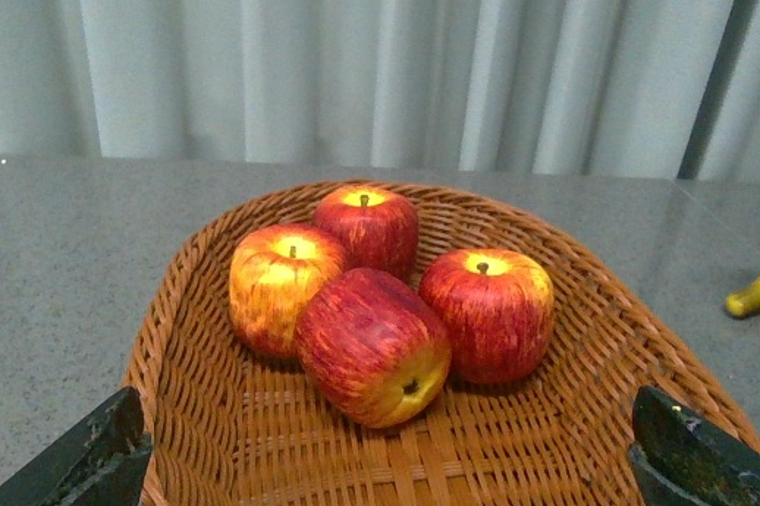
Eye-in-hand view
The left/right displacement of the wicker basket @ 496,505 relative to the tool tip is 0.065 m right.
Measured along the approach axis, the fingertips are short of the wicker basket by 0.090 m.
Measured along the approach axis, the fingertips are short of the apple @ 373,345 by 0.127 m.
